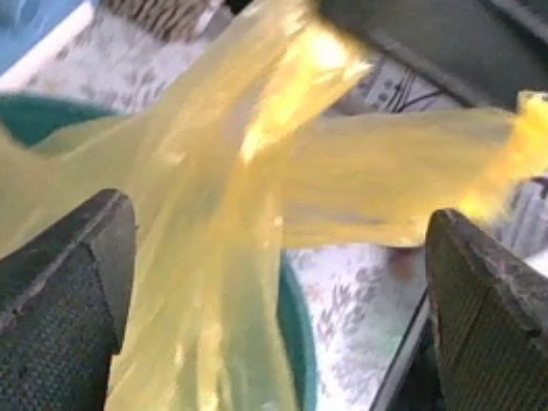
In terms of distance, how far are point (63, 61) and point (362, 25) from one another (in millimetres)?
657

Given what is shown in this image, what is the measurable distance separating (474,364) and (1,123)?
34.3 cm

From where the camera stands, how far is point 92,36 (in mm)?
811

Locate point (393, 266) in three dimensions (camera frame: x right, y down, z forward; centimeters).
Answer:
(10.9, 5.4, 74.6)

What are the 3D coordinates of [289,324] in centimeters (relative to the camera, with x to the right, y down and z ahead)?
(0.7, 5.3, 37.5)

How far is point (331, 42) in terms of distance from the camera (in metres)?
0.184

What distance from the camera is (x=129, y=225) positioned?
0.495 feet

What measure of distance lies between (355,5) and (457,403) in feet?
0.299

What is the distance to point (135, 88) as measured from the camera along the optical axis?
0.802m

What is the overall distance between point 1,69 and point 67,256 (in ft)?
2.076

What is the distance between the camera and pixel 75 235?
0.119m

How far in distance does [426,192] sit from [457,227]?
63mm

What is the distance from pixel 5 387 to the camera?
86 mm

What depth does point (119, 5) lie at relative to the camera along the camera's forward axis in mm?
847

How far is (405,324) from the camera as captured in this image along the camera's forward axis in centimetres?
72.2

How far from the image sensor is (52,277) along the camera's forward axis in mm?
103

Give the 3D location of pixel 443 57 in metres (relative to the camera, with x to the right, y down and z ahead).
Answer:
(0.038, -0.034, 0.180)

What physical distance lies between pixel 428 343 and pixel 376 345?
0.161ft
